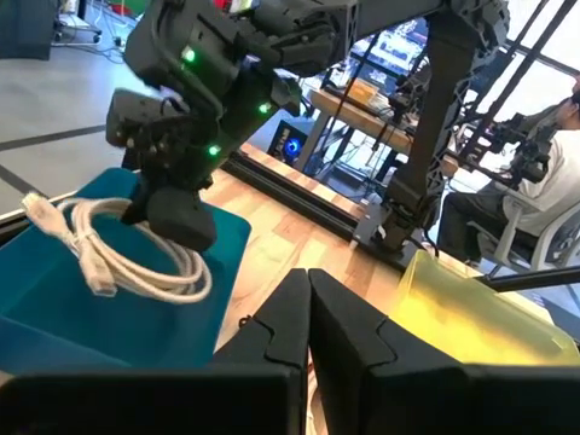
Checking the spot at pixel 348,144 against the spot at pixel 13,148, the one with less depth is the spot at pixel 13,148.
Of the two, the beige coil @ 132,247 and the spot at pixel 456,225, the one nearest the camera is the beige coil @ 132,247.
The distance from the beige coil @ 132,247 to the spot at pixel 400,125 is 1.7 metres.
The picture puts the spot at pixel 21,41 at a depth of 3.1 metres.
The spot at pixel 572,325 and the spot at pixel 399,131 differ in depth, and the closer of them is the spot at pixel 399,131.
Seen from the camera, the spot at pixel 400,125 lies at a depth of 2.0 metres.
